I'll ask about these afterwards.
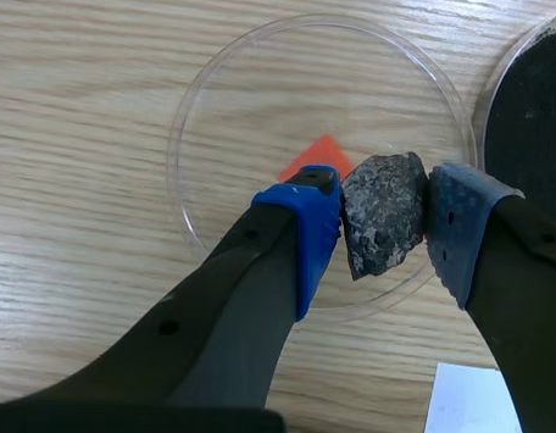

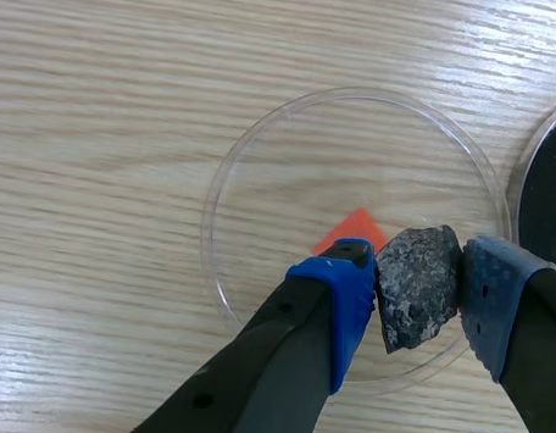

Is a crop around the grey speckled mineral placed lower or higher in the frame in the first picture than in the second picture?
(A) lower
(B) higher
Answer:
(B) higher
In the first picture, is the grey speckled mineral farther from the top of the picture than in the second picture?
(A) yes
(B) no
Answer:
(B) no
